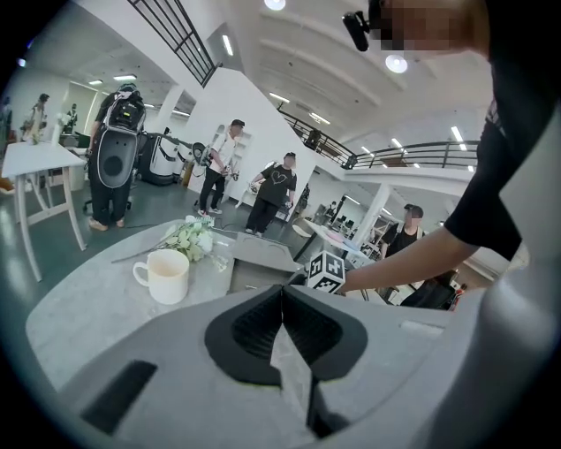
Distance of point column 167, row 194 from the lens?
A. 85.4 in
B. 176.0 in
A
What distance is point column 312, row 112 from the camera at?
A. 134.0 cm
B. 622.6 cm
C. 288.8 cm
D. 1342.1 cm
B
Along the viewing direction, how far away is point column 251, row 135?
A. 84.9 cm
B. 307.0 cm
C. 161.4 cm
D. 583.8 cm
B
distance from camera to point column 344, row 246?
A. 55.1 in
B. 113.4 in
A
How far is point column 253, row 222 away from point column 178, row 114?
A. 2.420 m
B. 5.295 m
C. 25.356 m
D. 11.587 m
B
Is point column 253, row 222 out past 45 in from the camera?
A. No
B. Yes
B
